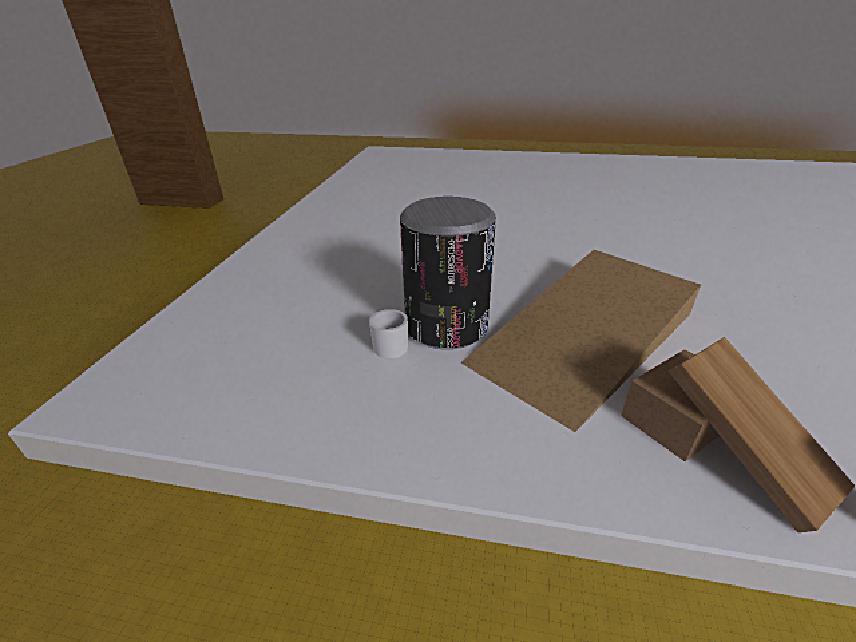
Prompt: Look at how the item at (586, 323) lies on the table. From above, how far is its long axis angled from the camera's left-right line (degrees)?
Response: 44°.

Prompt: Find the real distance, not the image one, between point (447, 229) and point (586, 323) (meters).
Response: 0.152 m.

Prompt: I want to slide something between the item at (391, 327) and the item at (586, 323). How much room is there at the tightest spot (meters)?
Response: 0.047 m.

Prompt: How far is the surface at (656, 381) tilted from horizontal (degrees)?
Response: 0°.

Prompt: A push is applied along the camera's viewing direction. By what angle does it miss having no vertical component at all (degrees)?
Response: 34°.

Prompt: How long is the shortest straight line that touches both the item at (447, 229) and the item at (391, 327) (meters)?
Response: 0.004 m.

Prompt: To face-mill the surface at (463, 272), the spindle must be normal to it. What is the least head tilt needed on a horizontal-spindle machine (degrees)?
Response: 0°.

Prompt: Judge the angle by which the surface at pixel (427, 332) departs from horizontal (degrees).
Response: 90°.

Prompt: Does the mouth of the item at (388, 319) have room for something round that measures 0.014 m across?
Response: Yes.

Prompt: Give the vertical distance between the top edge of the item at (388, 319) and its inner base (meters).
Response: 0.024 m.

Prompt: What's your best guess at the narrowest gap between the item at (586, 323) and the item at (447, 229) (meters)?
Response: 0.006 m.

